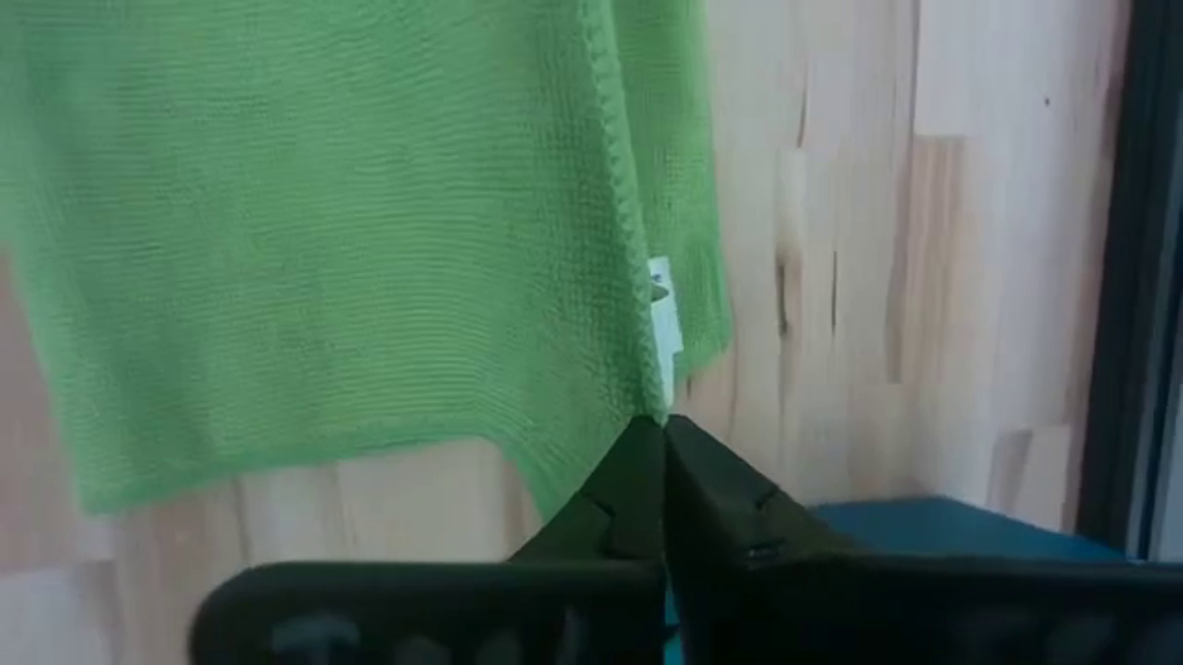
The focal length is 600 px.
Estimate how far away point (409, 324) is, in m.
0.172
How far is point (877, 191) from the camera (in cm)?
21.0
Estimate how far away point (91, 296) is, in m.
0.153
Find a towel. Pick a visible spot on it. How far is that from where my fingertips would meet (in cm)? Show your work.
Where the fingertips would meet: pixel (652, 437), depth ≈ 10.9 cm
Towel: pixel (352, 194), depth ≈ 16.4 cm
Ahead = object depth − fingertip depth = 16.4 − 10.9 = 5.5 cm
Right of the fingertips ≈ -7.7 cm
Down from the fingertips ≈ -5.7 cm
Straight-line distance = √(ahead² + right² + down²) = √(5.5² + (-7.7)² + (-5.7)²) = 11.0 cm
